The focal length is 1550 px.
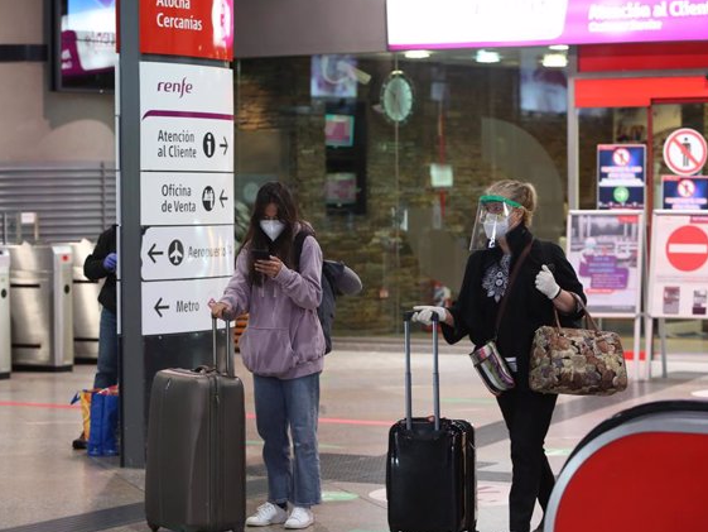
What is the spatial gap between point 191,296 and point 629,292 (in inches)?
234

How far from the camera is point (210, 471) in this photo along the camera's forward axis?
7.04 metres

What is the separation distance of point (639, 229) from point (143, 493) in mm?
6954

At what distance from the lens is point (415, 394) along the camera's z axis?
12.9 m

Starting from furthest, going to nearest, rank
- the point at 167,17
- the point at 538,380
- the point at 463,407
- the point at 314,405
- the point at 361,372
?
the point at 361,372
the point at 463,407
the point at 167,17
the point at 314,405
the point at 538,380

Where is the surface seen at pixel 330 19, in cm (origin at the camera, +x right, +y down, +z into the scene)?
(-26, -263, 1660)

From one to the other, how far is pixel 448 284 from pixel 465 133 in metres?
1.65

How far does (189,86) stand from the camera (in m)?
9.12

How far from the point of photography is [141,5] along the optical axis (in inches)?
354

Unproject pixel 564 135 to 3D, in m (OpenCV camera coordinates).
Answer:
(2.18, -1.34, 16.08)

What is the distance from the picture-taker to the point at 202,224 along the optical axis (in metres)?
9.18

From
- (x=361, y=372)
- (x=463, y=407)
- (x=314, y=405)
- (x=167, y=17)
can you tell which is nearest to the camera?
(x=314, y=405)

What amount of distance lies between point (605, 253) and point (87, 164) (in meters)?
5.78

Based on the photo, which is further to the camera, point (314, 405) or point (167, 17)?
point (167, 17)

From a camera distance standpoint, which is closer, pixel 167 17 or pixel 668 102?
pixel 167 17

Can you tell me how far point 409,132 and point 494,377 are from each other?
1055 cm

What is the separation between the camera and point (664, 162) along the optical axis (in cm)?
1534

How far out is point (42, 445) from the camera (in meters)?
10.2

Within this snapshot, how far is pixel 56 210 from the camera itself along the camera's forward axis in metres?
16.5

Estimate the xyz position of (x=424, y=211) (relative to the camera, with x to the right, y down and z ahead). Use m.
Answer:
(0.77, -0.59, 16.90)

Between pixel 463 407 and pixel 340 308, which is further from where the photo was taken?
pixel 340 308

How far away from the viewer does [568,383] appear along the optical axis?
635 cm

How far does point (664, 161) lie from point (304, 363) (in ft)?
28.6
